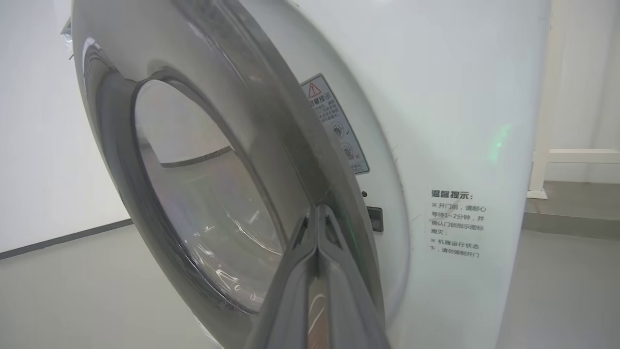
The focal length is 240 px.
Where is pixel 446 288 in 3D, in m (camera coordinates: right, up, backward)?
(0.112, -0.077, -0.189)

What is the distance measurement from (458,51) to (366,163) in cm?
9.6

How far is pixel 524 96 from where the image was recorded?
120 mm

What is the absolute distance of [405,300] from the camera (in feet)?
0.717

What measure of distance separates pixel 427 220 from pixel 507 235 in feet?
0.161

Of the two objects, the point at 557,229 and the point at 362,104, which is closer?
the point at 362,104

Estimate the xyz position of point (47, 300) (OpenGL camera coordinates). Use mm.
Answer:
(-1169, -484, -1001)

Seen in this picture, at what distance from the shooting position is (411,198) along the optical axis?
182mm

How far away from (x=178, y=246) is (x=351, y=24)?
0.412 m

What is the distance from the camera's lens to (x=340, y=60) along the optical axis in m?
0.176

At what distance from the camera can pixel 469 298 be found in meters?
0.182

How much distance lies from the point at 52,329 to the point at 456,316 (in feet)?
4.411

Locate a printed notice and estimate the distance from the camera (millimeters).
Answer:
(457, 223), 165 millimeters

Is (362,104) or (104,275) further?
(104,275)

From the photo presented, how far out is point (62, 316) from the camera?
904 mm

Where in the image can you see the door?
(242,121)

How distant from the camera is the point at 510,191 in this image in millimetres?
141

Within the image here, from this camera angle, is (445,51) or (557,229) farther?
(557,229)

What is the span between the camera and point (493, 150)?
0.451 ft
